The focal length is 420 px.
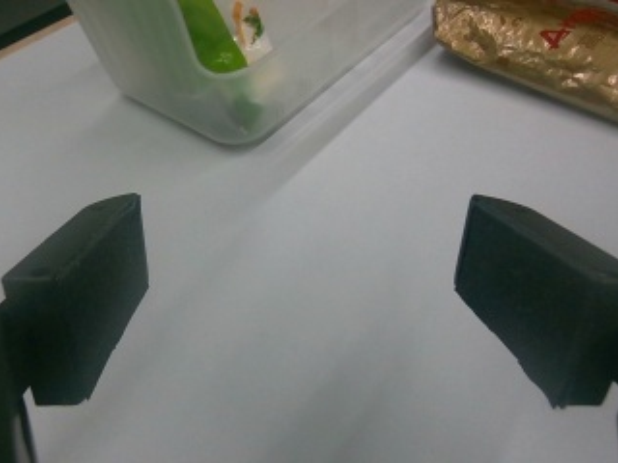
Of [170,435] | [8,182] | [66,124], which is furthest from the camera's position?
[66,124]

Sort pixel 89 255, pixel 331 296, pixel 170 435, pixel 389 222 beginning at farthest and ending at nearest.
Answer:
pixel 389 222, pixel 331 296, pixel 170 435, pixel 89 255

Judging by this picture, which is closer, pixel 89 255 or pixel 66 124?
pixel 89 255

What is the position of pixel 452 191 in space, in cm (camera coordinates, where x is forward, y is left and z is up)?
(20.5, -6.8, 1.9)

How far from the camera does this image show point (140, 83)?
9.26 inches

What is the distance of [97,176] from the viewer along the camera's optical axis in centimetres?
22.4

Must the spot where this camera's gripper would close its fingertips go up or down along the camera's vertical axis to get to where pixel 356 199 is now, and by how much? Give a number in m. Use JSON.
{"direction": "up", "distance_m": 0.022}

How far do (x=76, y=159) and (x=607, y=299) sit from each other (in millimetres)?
253

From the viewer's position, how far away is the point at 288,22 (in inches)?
8.77

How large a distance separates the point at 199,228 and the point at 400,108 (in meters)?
0.136

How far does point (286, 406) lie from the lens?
14.5 cm

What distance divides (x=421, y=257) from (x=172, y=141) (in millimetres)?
154

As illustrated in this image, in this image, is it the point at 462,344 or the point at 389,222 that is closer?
the point at 462,344

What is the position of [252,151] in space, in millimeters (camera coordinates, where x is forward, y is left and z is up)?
(231, 32, 45)

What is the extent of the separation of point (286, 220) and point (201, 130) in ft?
0.259

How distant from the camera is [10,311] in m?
0.065

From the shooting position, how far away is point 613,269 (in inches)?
2.88

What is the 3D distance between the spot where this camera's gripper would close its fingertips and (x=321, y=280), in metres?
0.066

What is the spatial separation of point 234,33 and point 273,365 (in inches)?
6.05

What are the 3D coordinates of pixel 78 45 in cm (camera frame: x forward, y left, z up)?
(32.9, 19.1, 15.5)

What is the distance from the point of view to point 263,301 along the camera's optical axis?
171mm

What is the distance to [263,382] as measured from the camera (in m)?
0.150

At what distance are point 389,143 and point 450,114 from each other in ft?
0.142

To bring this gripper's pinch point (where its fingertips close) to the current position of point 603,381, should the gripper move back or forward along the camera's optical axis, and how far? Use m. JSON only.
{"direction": "back", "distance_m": 0.038}

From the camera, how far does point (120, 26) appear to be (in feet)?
0.669

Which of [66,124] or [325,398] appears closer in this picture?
[325,398]

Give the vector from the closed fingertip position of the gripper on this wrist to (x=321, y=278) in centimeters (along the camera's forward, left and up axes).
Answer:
(6.4, -0.4, -1.3)
